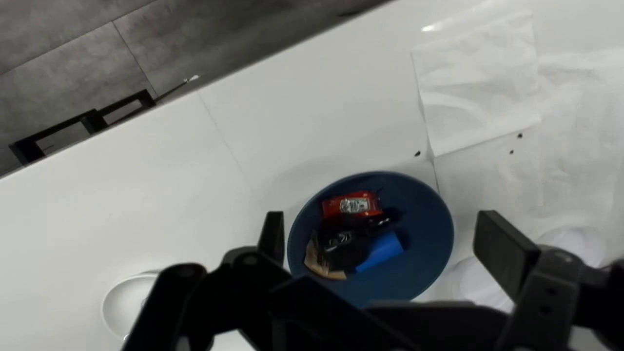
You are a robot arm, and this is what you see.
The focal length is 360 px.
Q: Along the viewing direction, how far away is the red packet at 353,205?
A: 40.0 cm
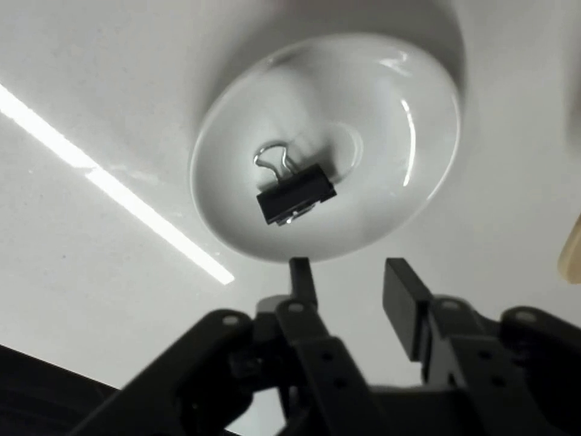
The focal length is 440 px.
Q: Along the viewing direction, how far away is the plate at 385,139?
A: 20.0 cm
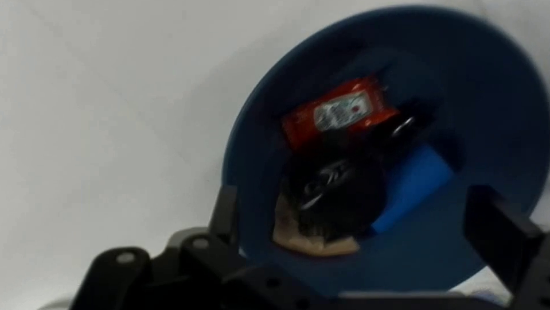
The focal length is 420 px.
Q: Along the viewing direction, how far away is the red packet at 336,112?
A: 24.9 cm
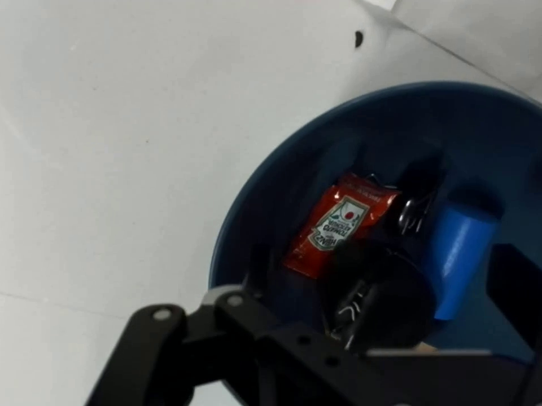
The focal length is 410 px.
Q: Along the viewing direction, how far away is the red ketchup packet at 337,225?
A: 20.9 cm
